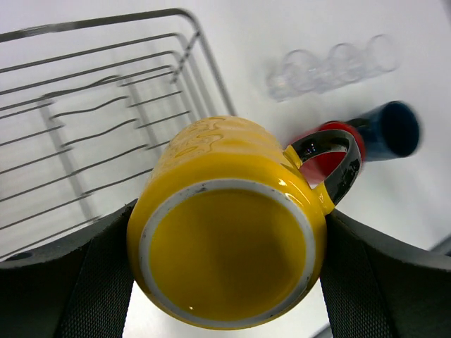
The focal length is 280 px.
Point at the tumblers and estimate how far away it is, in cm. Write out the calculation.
Location: (331, 63)
Edge pixels: (329, 51), (336, 88)
Span in pixels = sqrt((336 - 329)**2 + (88 - 51)**2) = 38 px
Physical span ~ 7.1 cm
Distance = focal length * physical span / span in pixels = 280 * 7.1 / 38 = 52.3 cm
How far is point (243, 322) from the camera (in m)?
0.109
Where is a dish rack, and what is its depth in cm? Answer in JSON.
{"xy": [213, 70], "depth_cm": 42.9}
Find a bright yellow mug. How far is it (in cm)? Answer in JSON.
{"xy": [225, 233], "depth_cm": 9.7}
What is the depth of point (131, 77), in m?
0.386
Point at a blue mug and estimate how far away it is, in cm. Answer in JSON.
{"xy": [391, 129], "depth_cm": 46.6}
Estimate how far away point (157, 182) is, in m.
0.096
